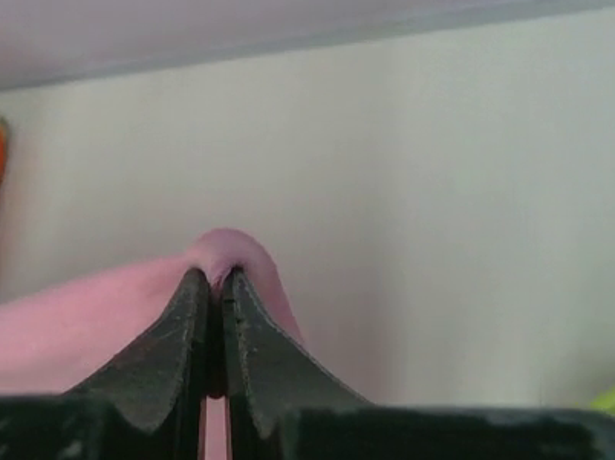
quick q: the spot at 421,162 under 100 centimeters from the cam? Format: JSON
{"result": true}
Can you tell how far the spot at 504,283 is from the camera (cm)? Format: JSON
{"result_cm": 54}
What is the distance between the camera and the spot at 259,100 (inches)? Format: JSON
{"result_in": 26}
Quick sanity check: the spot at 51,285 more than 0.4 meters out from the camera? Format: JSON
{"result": true}
